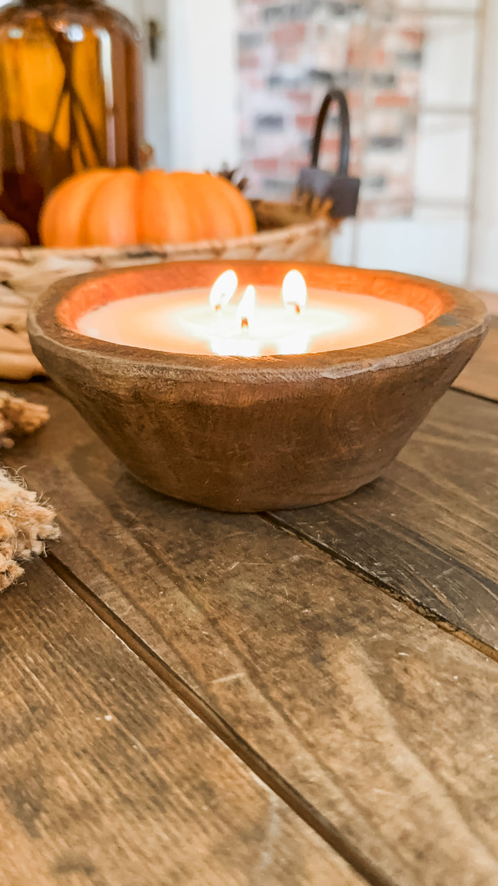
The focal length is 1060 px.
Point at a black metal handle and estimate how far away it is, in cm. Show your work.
Position in the image: (343, 129)
Edge pixels: (334, 89), (337, 174)
Span in the image = sqrt((337 - 334)^2 + (174 - 89)^2) = 85 px
Real span: about 5.9 cm
Distance = focal length * real span / span in the image = 1060 * 5.9 / 85 = 73.6 cm
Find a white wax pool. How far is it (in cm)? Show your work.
Position in the image: (258, 331)
Edge pixels: (77, 323), (422, 321)
Span in the image = sqrt((422 - 77)^2 + (323 - 321)^2) = 345 px
Real span: about 14.8 cm
Distance = focal length * real span / span in the image = 1060 * 14.8 / 345 = 45.5 cm
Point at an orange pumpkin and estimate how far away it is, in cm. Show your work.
Position in the image: (142, 209)
Edge pixels: (41, 212), (251, 208)
Span in the image = sqrt((251 - 41)^2 + (212 - 208)^2) = 210 px
Real span: about 13.5 cm
Distance = focal length * real span / span in the image = 1060 * 13.5 / 210 = 68.1 cm
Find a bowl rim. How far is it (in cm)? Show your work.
Position in the image: (261, 369)
Edge pixels: (31, 333), (485, 326)
Span in the image = sqrt((485 - 31)^2 + (333 - 326)^2) = 454 px
Real span: about 16.6 cm
Distance = focal length * real span / span in the image = 1060 * 16.6 / 454 = 38.8 cm
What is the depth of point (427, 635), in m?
0.36
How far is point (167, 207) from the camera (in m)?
0.68
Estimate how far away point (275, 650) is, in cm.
35.7
